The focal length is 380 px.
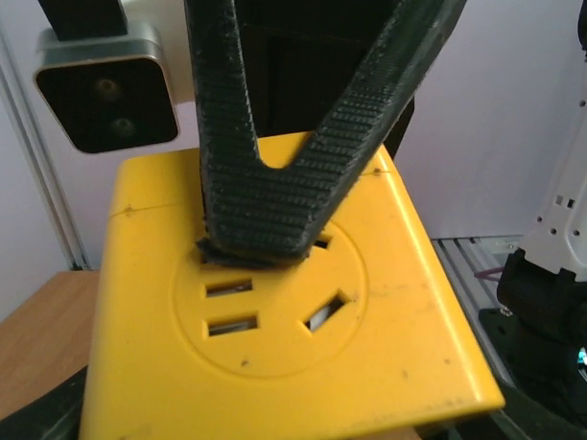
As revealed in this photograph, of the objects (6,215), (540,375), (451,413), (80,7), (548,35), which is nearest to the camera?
(451,413)

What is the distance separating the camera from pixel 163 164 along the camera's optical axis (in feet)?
0.25

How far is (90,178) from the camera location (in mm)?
706

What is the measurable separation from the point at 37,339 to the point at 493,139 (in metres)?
0.80

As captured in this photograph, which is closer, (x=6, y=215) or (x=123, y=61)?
(x=123, y=61)

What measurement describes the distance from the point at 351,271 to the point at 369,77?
37mm

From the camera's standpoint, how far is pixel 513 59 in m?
0.57

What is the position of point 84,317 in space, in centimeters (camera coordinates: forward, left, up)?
(60.0, 33.8, -15.9)

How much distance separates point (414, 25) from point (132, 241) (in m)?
0.07

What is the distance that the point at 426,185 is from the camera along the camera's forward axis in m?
0.67

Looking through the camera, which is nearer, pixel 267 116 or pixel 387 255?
pixel 387 255

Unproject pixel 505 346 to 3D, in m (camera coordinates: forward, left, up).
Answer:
(0.463, -0.262, -0.156)

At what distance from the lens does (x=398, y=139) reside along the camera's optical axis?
133mm

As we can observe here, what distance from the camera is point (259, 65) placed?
0.12 m

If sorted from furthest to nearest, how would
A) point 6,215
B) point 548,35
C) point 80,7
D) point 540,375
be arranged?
point 6,215 > point 548,35 > point 540,375 > point 80,7

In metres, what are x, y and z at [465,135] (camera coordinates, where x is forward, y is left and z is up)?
(0.630, -0.289, 0.142)

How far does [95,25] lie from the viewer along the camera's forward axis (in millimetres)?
118

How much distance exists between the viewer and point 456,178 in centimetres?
66.6

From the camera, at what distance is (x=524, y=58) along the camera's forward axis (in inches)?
22.55

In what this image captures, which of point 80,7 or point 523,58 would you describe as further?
point 523,58

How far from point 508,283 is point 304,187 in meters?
0.41

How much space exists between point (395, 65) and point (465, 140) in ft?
2.08

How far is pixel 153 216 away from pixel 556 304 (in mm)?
404
